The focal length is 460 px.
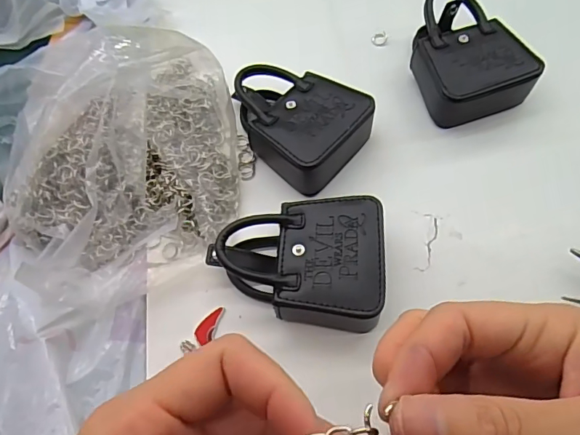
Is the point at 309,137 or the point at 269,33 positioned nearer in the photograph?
the point at 309,137

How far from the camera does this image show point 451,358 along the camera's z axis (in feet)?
0.461

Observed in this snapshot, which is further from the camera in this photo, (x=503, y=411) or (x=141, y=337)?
(x=141, y=337)

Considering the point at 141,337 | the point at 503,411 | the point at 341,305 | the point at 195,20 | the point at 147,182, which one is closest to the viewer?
the point at 503,411

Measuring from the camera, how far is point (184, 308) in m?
0.294

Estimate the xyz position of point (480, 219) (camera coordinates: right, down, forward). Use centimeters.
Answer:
(12.8, 0.1, 31.0)

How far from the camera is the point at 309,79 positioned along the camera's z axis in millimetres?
335

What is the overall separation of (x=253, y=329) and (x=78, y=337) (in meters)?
0.108

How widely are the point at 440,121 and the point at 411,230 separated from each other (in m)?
0.092

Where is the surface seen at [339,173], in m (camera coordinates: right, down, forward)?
(0.035, -0.032, 0.331)

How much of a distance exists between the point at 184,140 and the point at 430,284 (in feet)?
0.651

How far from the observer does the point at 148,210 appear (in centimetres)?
31.7

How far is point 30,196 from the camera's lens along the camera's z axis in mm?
315

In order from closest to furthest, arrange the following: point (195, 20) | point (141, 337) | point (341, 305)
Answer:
point (341, 305) → point (141, 337) → point (195, 20)

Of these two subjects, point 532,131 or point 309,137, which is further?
point 532,131

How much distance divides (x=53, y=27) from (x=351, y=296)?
0.365 metres

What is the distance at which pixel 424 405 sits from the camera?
0.396 feet

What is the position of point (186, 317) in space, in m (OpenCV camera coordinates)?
(-0.065, 0.063, 0.291)

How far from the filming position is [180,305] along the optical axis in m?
0.294

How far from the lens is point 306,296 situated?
25.8cm

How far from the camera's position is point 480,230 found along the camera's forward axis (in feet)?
0.999

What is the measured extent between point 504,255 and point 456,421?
0.205 meters

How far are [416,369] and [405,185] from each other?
0.210 metres
